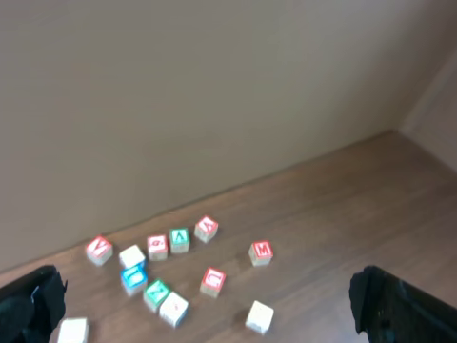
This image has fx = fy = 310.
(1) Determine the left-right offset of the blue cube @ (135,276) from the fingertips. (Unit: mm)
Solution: 117 left
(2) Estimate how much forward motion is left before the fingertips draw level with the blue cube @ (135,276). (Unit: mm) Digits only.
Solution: 281
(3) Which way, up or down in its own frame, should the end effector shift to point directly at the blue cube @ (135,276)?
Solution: down
